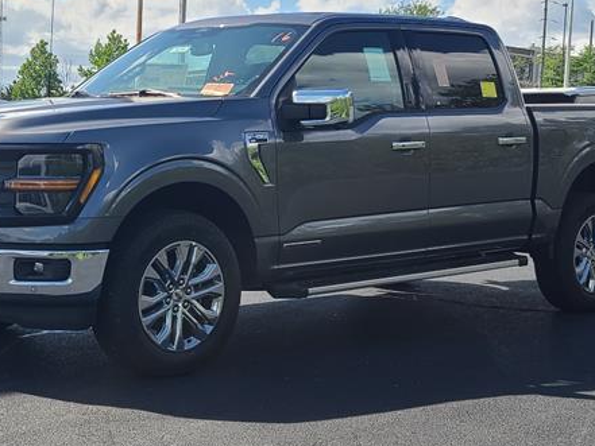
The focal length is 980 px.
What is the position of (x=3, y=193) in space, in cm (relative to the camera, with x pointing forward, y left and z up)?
(484, 146, 15)

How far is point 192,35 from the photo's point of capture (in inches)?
254

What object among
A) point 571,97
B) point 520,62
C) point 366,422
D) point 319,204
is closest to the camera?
point 366,422

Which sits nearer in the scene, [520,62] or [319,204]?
[319,204]

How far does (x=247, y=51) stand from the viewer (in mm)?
6009

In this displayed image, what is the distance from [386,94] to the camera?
20.5ft

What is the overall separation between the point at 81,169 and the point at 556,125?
3815 mm

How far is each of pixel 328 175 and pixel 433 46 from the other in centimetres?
149

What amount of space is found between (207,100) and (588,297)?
144 inches

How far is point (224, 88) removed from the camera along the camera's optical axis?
5717 mm

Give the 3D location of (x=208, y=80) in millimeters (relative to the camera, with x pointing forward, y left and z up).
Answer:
(5879, 534, 859)

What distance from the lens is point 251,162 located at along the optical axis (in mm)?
5454

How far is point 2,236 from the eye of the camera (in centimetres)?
481

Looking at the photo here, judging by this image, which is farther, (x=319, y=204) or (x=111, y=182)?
(x=319, y=204)

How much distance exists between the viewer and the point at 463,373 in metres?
5.68

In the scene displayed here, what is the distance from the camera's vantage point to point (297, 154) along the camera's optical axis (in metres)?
5.64

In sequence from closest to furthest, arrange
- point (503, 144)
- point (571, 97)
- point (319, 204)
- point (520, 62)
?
point (319, 204)
point (503, 144)
point (571, 97)
point (520, 62)

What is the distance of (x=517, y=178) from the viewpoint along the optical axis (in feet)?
22.8

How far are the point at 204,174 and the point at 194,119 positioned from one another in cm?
31

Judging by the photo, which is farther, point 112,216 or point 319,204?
point 319,204

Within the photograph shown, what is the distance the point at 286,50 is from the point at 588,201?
2982 mm

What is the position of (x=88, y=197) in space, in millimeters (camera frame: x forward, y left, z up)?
(4849, 1038, 127)

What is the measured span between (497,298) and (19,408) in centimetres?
467
